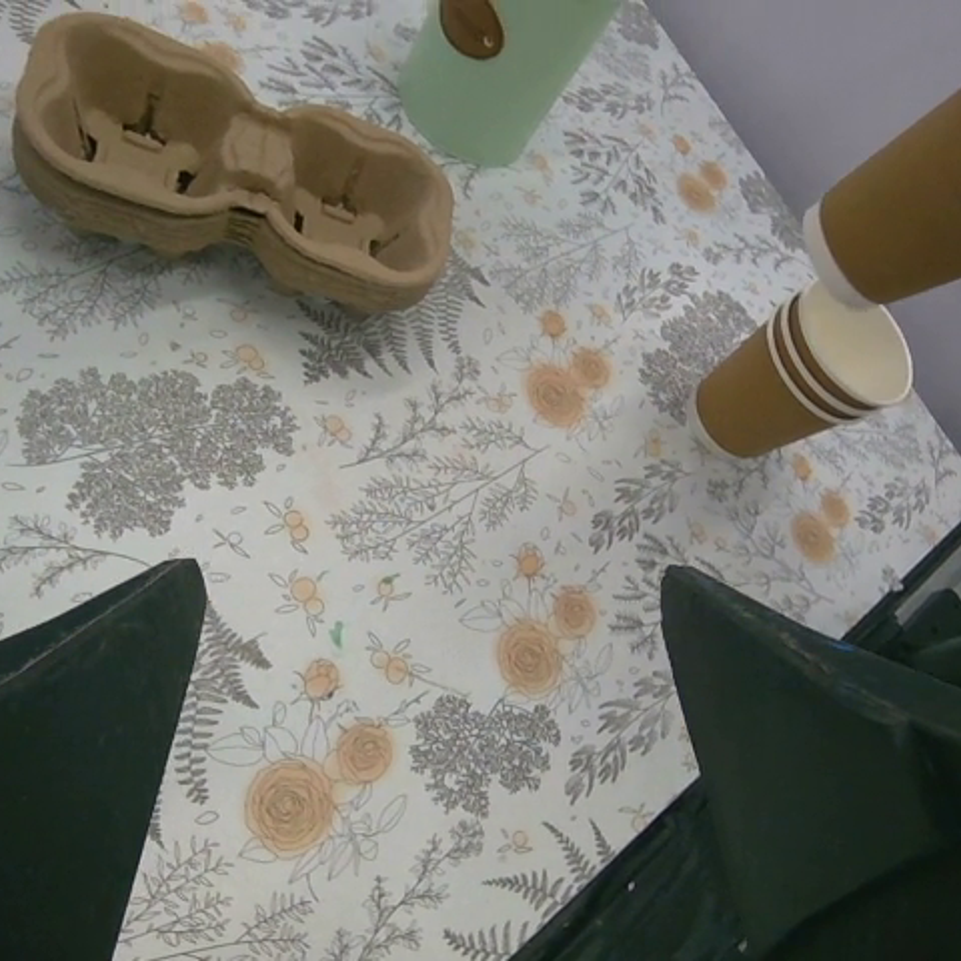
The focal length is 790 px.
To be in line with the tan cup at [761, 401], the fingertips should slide twenty centimetres to the right.
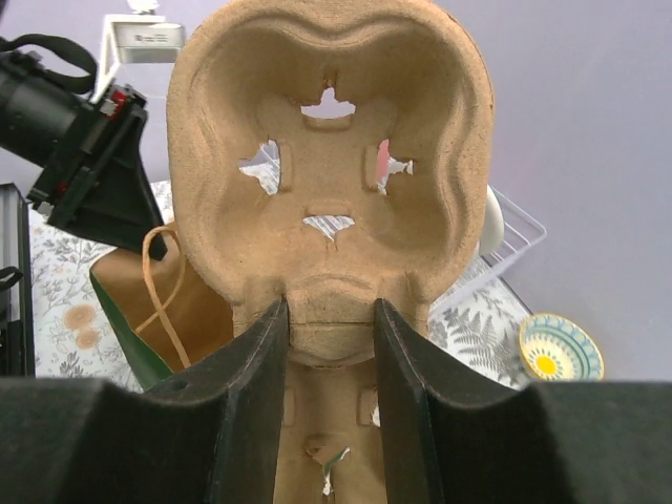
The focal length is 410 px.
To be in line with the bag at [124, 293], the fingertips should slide sixteen centimetres to the left.
